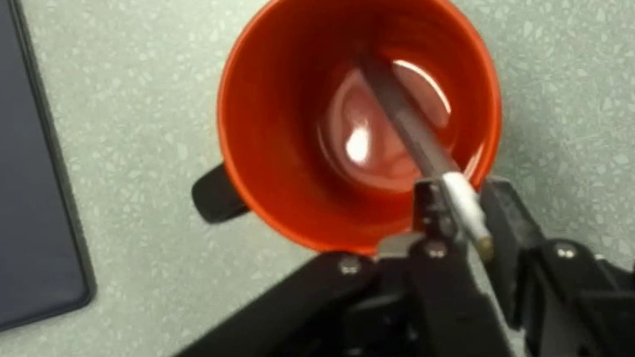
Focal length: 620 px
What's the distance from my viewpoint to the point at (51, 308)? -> 31 centimetres
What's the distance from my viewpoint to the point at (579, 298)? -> 10 centimetres
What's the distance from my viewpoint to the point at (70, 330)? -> 31 centimetres
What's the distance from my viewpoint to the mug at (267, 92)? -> 22 centimetres
